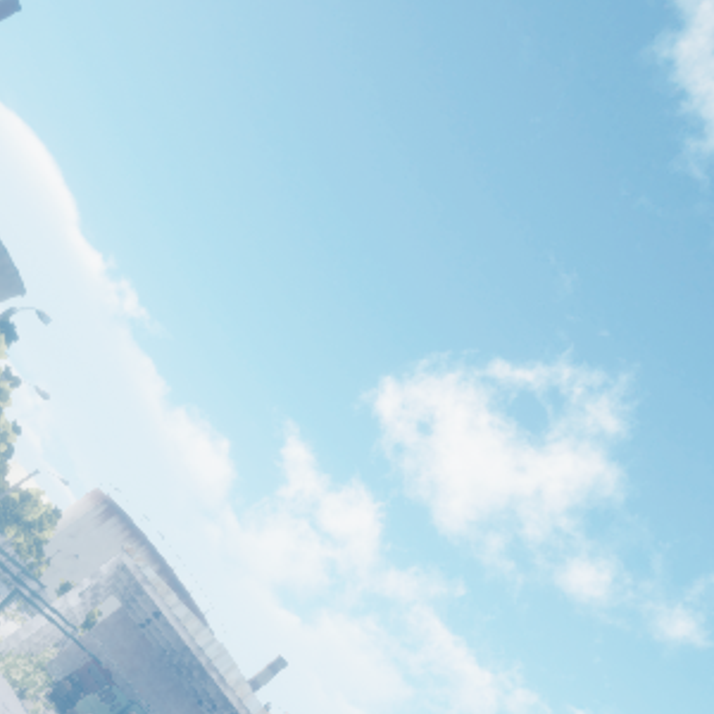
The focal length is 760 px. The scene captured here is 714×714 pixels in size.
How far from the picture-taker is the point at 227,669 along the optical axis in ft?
112

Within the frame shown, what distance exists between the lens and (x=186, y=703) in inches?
2035

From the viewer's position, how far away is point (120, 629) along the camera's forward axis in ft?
171

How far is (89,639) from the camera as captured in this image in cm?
5111

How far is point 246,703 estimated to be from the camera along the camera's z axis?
3393 centimetres

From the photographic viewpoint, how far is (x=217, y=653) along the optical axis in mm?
34390

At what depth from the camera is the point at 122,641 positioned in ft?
170
